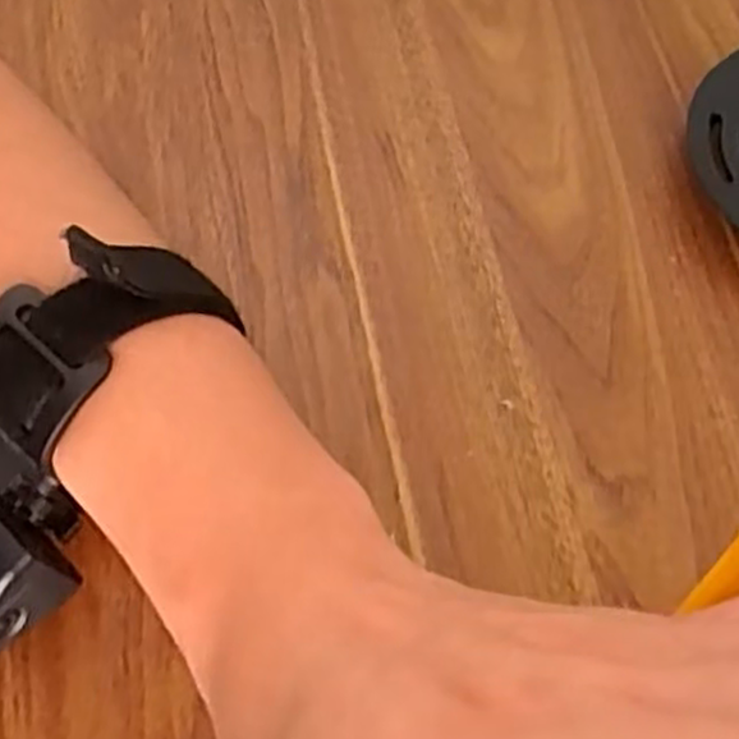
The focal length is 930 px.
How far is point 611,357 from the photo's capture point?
0.30 meters

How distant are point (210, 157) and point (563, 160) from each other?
128 mm

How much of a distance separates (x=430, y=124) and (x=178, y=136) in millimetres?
94

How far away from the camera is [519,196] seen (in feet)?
1.05

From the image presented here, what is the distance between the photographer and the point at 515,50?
34.5cm

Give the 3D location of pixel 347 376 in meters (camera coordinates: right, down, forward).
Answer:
(-0.007, 0.001, 0.300)

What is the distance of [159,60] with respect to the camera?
0.35 meters

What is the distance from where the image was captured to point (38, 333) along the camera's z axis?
23.0cm

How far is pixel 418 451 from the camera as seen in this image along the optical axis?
29.1cm

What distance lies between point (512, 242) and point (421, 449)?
0.257 ft

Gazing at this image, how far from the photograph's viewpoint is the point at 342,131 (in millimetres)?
334

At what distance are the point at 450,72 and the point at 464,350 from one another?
0.373ft

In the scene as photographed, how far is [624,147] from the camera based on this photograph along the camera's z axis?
32.8 centimetres

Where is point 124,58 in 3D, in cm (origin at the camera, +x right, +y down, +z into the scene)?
(-9.6, -12.2, 34.9)

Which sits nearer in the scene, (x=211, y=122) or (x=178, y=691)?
(x=178, y=691)

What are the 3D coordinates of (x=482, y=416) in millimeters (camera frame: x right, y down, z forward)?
(35, 13, 293)

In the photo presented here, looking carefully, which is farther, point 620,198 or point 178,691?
point 620,198

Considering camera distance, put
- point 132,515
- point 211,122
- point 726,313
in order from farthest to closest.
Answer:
point 211,122 → point 726,313 → point 132,515

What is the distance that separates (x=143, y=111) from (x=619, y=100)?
178mm

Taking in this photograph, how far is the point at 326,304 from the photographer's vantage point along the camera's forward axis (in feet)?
1.01

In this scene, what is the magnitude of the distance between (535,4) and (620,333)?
0.464 feet

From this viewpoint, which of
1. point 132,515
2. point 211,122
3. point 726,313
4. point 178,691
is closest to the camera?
point 132,515
